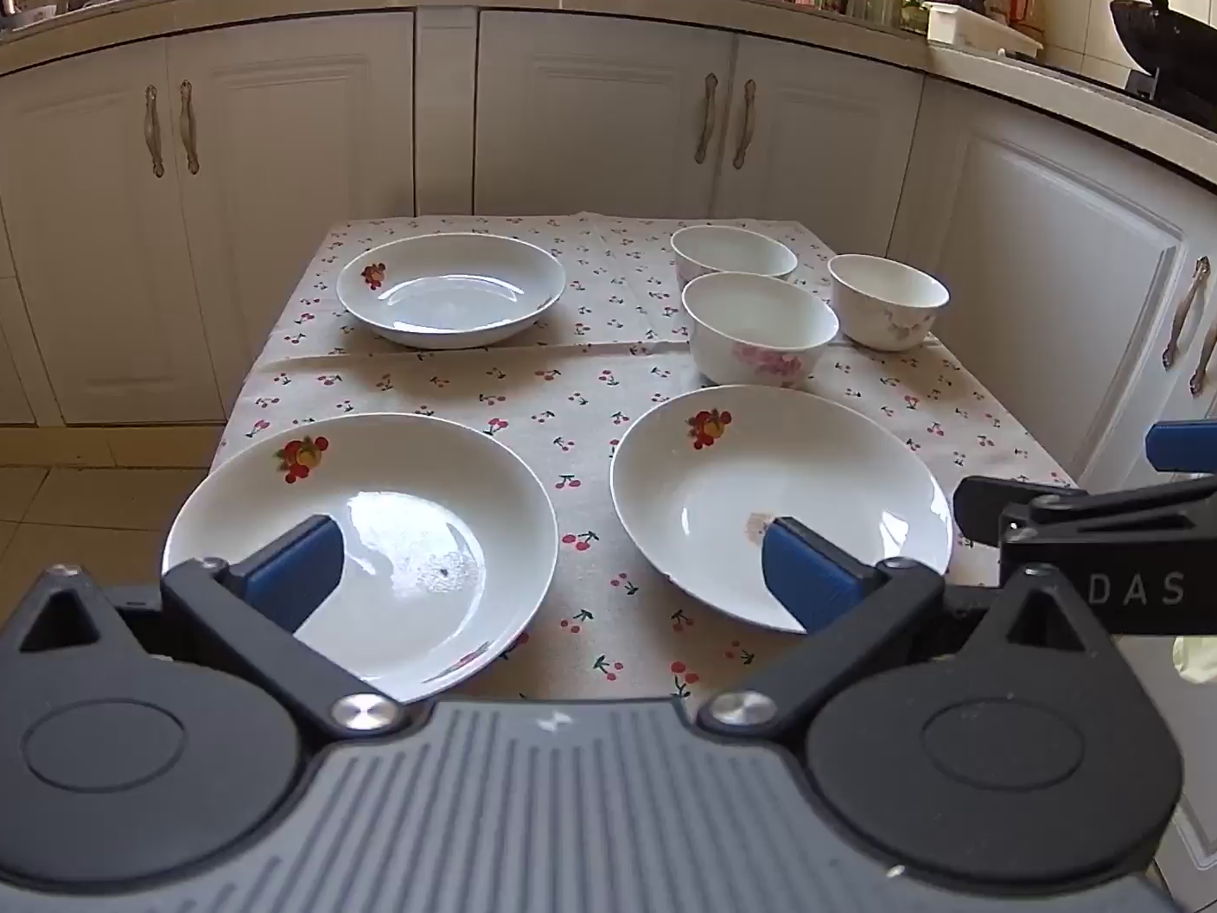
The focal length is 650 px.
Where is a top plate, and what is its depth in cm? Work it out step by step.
Pixel: (423, 290)
Opposite edges: (339, 295), (565, 286)
Size in pixels = sqrt((565 - 339)**2 + (295 - 286)**2) = 226 px
Real size ~ 17.7 cm
Depth = focal length * real size / size in pixels = 650 * 17.7 / 226 = 50.9 cm
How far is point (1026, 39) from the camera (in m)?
0.84
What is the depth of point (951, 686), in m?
0.06
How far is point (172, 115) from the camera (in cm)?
77.2
